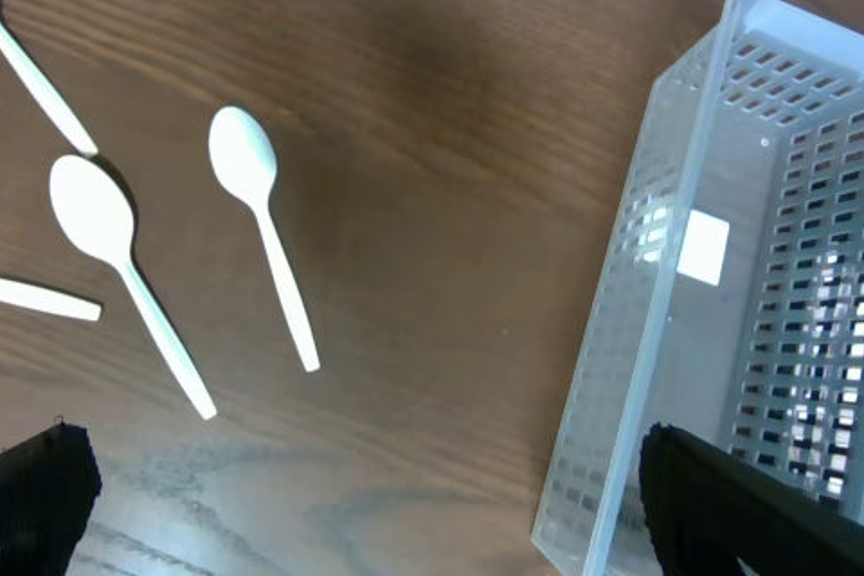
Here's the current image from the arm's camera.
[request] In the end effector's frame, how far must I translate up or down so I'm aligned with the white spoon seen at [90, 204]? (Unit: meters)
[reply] In the gripper frame, the vertical correction needed to align with the white spoon seen at [90, 204] is 0.051 meters down.
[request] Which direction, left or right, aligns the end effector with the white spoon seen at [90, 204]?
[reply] left
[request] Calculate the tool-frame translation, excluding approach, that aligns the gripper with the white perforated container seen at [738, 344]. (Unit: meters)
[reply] Shift 0.248 meters to the right and 0.149 meters down.
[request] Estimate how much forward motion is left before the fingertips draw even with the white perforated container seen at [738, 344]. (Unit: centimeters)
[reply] The white perforated container seen at [738, 344]: 24.5 centimeters.
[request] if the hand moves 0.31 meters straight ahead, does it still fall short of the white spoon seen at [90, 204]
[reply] no
